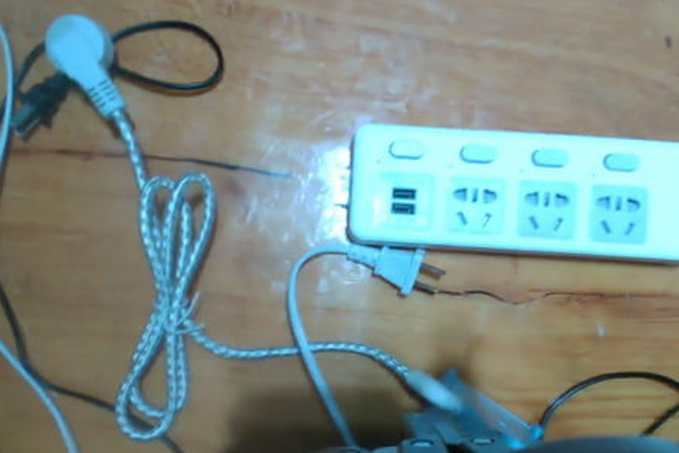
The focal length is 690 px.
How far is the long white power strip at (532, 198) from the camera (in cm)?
40.9
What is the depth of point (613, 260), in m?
0.443
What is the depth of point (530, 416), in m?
0.443
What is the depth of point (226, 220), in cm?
44.5
